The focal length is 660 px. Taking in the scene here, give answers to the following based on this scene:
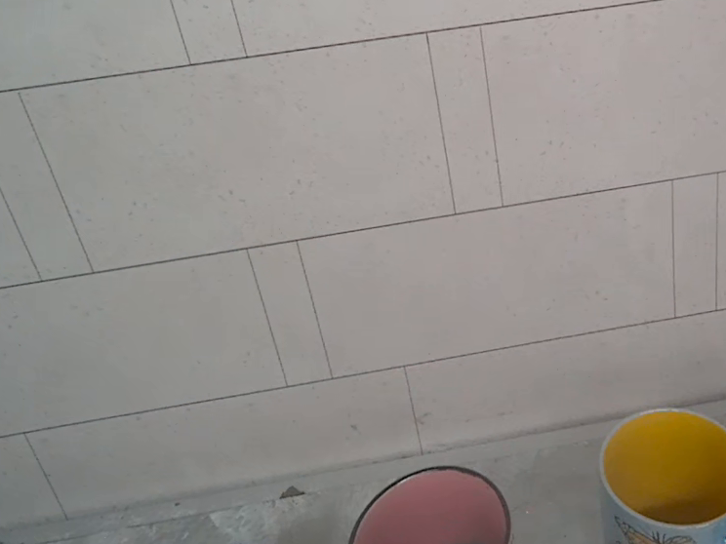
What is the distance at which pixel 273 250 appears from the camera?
1.760 feet

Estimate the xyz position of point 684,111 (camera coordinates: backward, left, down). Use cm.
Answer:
(-44.5, -24.2, -11.2)

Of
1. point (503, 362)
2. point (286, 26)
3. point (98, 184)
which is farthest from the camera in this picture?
point (503, 362)

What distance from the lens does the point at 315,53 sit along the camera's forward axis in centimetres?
46.2

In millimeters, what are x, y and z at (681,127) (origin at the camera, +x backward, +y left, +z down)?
(-451, -242, -102)

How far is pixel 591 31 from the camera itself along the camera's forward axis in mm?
428

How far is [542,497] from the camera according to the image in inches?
19.99

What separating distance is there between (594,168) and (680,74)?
92 millimetres

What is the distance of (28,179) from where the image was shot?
53.0 cm

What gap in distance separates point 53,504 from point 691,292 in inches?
22.48

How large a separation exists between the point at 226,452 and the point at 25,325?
18.0 cm

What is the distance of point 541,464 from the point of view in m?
0.534

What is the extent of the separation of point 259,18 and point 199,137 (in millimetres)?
93

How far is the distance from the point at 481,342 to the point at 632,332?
13.2cm

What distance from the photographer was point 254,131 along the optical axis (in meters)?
0.494

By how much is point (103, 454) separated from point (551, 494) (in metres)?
0.376

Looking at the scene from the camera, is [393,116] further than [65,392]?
No

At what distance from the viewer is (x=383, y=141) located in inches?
19.15

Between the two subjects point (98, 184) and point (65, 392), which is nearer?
point (98, 184)

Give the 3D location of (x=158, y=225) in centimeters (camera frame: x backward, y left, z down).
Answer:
(-53.7, 14.0, -3.6)

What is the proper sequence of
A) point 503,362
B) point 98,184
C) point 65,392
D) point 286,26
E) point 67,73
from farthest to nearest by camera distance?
point 65,392 → point 503,362 → point 98,184 → point 67,73 → point 286,26

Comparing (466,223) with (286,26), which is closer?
(286,26)

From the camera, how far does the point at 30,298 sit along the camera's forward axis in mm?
576
